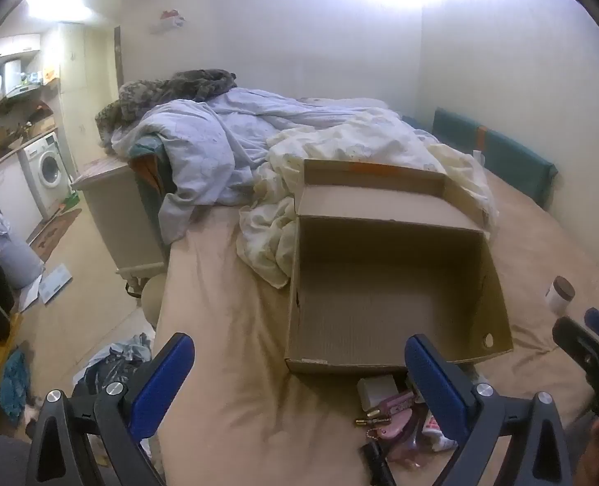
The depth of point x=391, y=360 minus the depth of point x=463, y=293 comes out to -0.05 m.
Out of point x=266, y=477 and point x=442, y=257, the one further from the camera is point x=442, y=257.
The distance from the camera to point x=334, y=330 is 0.34 m.
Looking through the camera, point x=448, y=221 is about 0.34 m away.
